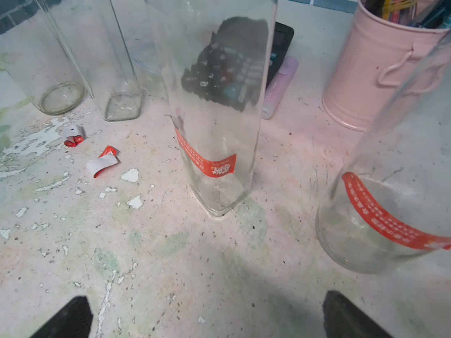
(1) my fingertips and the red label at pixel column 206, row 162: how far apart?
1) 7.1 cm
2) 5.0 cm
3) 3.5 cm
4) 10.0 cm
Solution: 4)
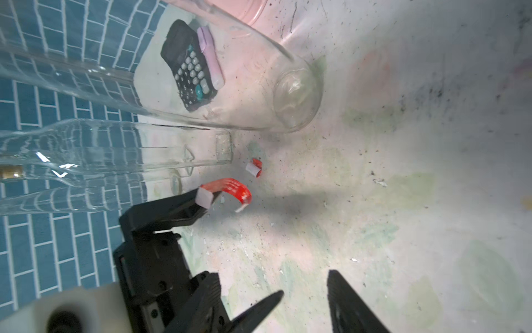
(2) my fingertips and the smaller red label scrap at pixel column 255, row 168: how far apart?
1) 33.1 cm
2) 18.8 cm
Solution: 2)
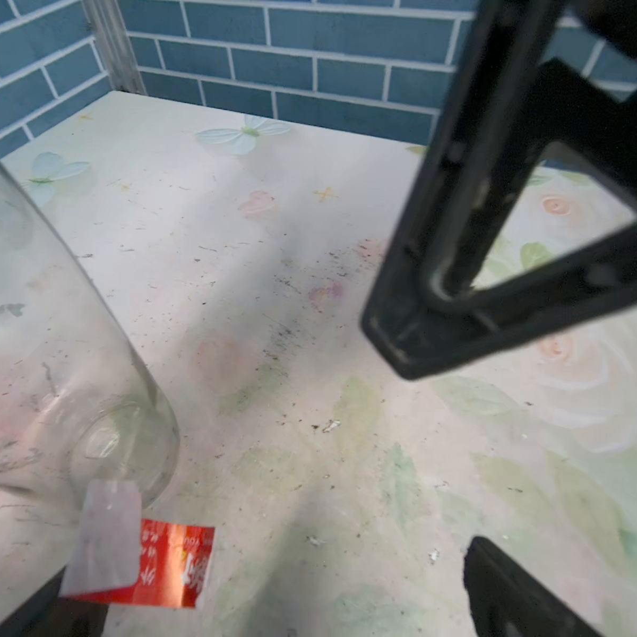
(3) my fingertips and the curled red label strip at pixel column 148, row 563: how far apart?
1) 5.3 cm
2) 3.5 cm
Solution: 2)
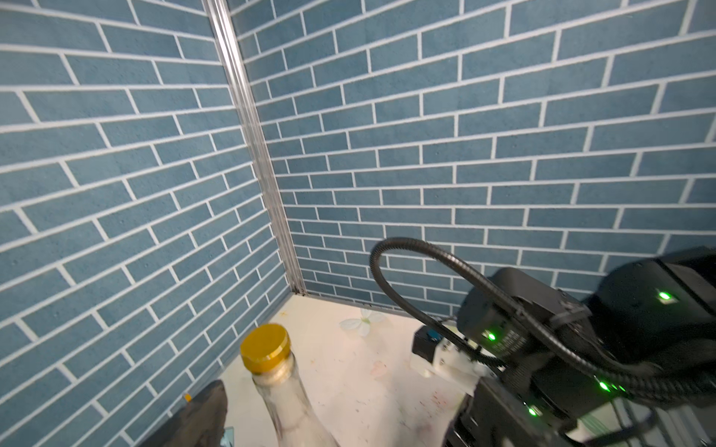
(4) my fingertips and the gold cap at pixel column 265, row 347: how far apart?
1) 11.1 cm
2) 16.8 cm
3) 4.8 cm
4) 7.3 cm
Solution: 4)
